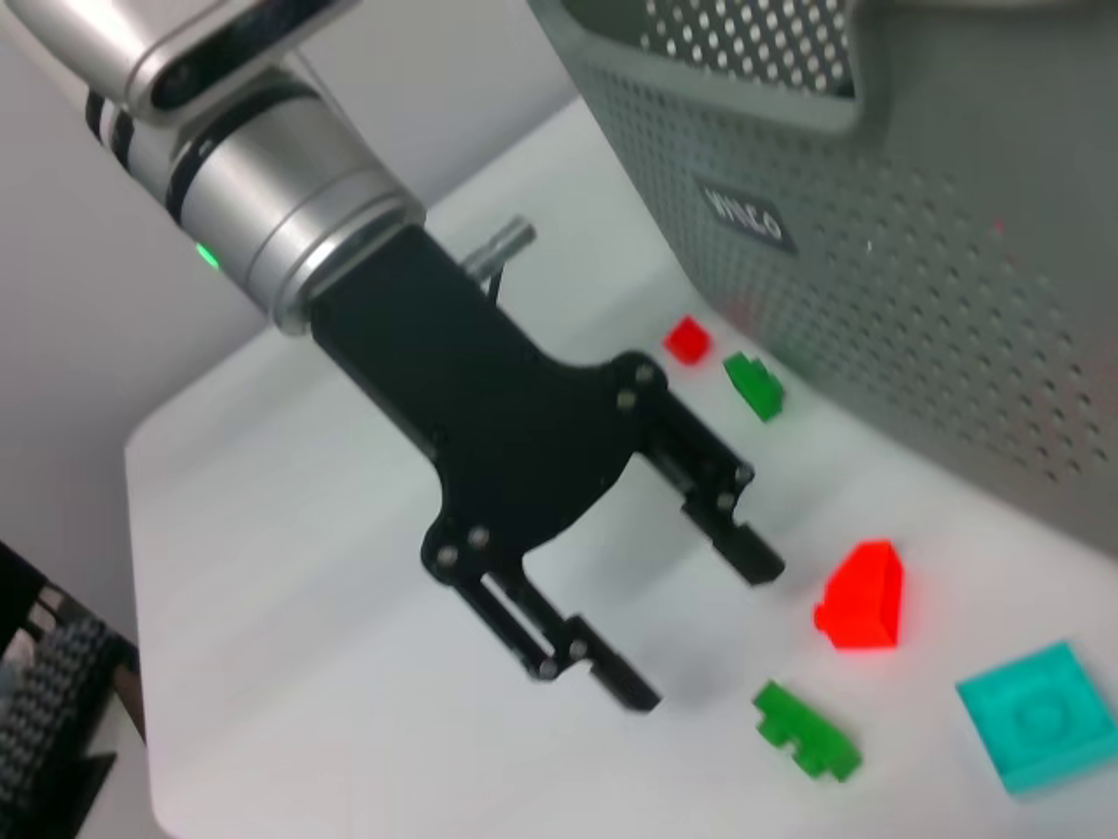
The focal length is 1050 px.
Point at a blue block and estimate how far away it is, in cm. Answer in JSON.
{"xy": [1045, 726], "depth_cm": 27.3}
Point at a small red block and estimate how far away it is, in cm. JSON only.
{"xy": [689, 341], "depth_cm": 47.6}
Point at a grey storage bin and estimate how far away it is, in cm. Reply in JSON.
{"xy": [879, 179], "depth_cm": 25.4}
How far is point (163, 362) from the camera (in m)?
0.788
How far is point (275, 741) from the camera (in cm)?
44.4
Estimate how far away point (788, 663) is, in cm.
34.1
